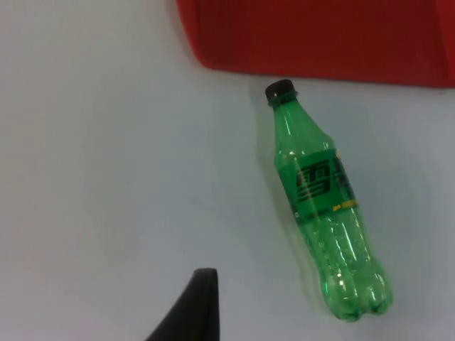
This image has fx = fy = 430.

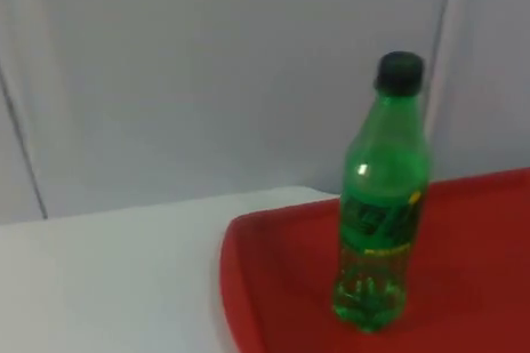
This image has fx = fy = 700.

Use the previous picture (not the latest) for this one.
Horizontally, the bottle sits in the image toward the right.
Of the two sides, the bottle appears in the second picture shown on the right.
